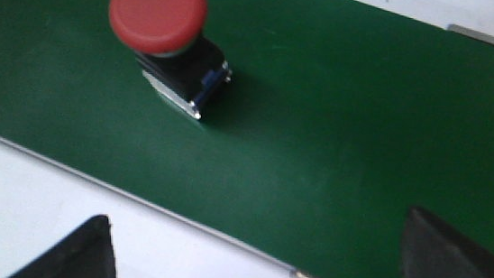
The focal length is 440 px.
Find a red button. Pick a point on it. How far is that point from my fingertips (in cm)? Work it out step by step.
Where the fingertips would meet: pixel (266, 246), depth ≈ 11.7 cm
Red button: pixel (159, 5), depth ≈ 16.7 cm
Ahead = object depth − fingertip depth = 16.7 − 11.7 = 5.0 cm
Right of the fingertips ≈ -3.9 cm
Down from the fingertips ≈ -7.6 cm
Distance = √(ahead² + right² + down²) = √(5.0² + (-3.9)² + (-7.6)²) = 9.9 cm
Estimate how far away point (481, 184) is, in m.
0.22
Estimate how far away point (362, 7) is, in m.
0.25
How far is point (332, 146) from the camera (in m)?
0.23
